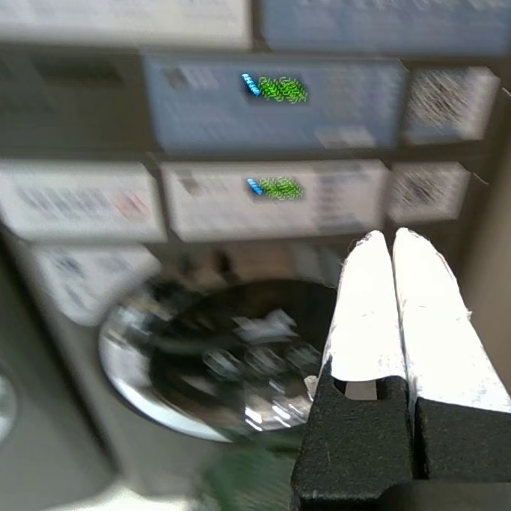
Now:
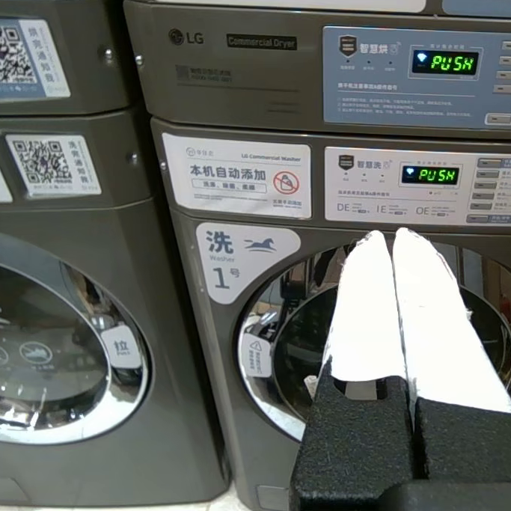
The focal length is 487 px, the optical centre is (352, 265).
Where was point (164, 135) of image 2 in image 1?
out of view
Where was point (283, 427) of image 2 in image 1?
[167, 422]
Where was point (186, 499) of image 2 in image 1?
[70, 498]
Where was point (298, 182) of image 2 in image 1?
[143, 204]
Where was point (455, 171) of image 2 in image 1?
[298, 186]
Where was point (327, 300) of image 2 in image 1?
[191, 306]
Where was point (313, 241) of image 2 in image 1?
[168, 255]
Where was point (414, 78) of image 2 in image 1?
[245, 105]
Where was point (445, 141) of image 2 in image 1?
[285, 159]
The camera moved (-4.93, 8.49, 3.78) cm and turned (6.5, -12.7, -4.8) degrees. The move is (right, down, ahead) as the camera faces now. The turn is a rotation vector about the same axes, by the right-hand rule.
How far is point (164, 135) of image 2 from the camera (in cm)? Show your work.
Same point in image 1: out of view, so can't triangulate
Depth by eye ≈ 60.3 cm
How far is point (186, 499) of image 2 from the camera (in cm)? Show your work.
Same point in image 1: (70, 498)
Lens distortion: too large to triangulate
Depth by eye ≈ 117.4 cm
